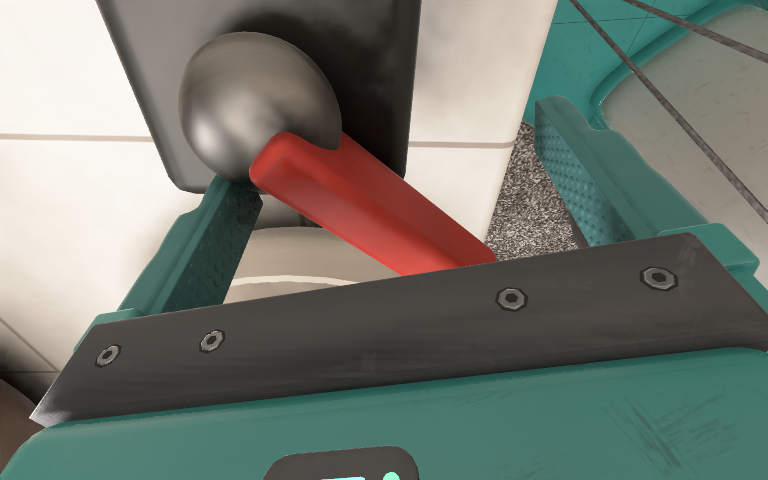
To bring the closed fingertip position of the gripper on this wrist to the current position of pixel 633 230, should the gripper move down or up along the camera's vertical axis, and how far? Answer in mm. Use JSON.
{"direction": "down", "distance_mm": 30}

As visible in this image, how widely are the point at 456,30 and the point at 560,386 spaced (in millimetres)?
207

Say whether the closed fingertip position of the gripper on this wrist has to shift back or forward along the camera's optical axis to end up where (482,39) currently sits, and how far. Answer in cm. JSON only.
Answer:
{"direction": "forward", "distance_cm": 6.3}

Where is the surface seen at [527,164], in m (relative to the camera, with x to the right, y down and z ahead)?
(0.423, -0.223, 1.149)

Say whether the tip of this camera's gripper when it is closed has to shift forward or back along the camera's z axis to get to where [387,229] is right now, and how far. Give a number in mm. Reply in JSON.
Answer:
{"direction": "back", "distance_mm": 18}

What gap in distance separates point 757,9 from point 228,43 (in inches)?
35.73

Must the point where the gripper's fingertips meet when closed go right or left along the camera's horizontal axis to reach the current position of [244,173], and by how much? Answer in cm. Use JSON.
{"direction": "left", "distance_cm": 4.5}

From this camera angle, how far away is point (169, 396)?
0.199 feet

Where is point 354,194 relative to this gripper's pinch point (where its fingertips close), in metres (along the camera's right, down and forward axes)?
(-0.010, 0.018, -0.027)

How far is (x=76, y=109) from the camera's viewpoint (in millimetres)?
232

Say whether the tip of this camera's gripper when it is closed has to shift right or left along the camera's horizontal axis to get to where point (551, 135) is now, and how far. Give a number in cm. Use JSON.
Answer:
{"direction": "right", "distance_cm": 5.2}

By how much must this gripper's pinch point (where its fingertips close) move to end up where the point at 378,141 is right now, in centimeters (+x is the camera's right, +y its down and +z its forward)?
(-0.3, -0.5, -0.2)

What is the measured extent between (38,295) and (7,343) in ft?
0.358

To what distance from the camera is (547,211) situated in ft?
4.197

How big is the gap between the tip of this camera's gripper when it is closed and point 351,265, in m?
0.115

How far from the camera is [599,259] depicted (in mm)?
61

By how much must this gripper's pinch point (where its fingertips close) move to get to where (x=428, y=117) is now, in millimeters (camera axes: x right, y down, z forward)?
(27, -44, 93)

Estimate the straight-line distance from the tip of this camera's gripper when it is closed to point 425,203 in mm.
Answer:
25

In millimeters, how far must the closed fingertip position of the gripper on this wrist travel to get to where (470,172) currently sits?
138

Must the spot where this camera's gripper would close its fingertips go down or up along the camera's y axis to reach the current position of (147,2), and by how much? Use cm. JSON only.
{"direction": "up", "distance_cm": 3.7}
